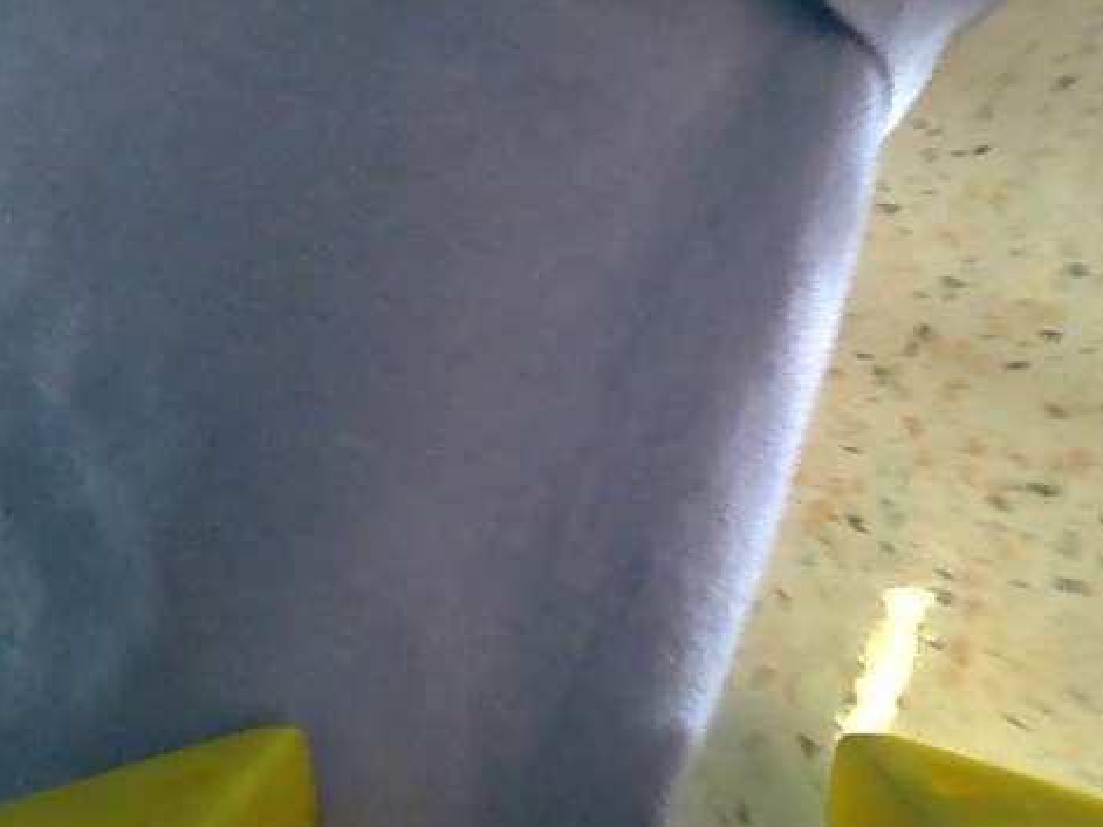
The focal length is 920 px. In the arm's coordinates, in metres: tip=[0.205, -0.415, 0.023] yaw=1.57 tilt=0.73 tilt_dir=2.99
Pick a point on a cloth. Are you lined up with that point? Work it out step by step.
Cloth: at (324, 354)
Where the gripper would land if lowered straight down: (563, 775)
Error right in the picture ≈ -0.028 m
Error up in the picture ≈ 0.047 m
Picture right, in the arm's axes = (cos(yaw), sin(yaw)) = (cos(1.57), sin(1.57)) = (0.001, 1.000)
Picture up, in the arm's axes = (-sin(yaw), cos(yaw)) = (-1.000, 0.001)
Move = error right × picture right + error up × picture up = -0.028 × (0.001, 1.000) + 0.047 × (-1.000, 0.001) = (-0.047, -0.028) m
New position = tip + move = (0.205, -0.415) + (-0.047, -0.028) = (0.158, -0.443) m
Length of the move = √((-0.047)² + (-0.028)²) = 0.055 m
Lined up (within 0.02 m)? 0.055 ≥ 0.02, so no
